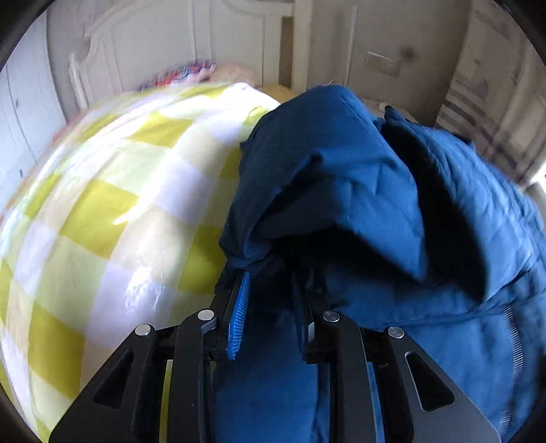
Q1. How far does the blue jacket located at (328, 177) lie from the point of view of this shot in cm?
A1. 8.3

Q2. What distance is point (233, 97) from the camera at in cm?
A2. 25.5

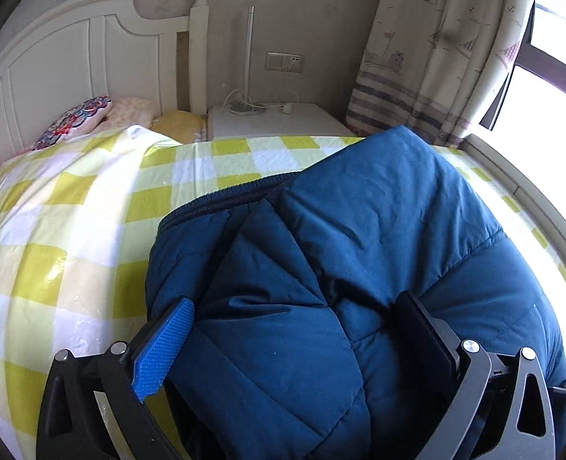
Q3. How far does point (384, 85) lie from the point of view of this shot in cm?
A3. 73.6

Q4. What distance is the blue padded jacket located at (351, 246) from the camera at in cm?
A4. 10.5

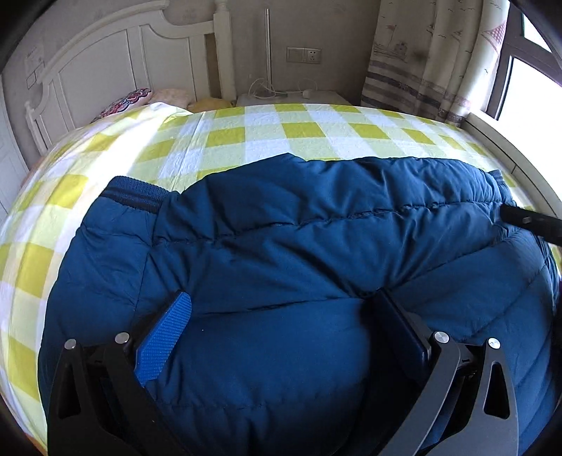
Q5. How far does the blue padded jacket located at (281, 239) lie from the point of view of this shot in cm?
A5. 11.9

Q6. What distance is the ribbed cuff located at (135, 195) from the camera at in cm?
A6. 14.4

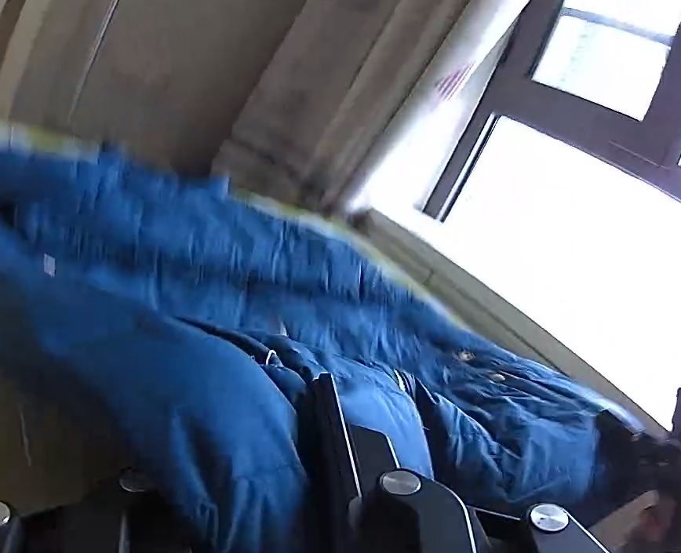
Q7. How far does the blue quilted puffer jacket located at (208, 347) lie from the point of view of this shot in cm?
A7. 10.8

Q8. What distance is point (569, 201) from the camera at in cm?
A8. 119.5

